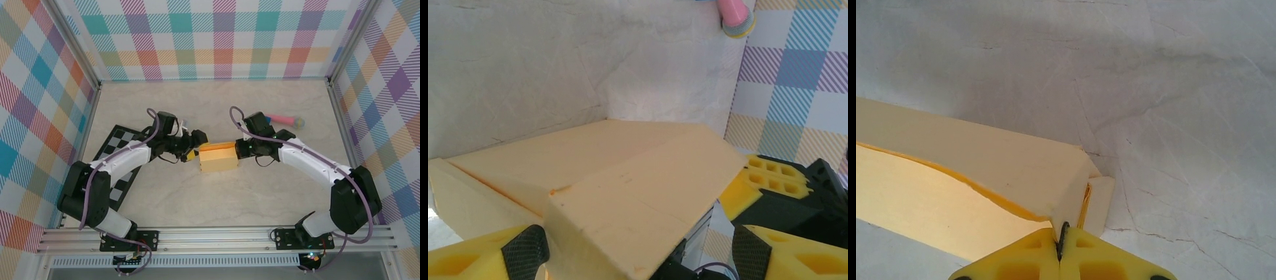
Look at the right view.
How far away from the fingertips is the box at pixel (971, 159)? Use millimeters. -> 46 mm
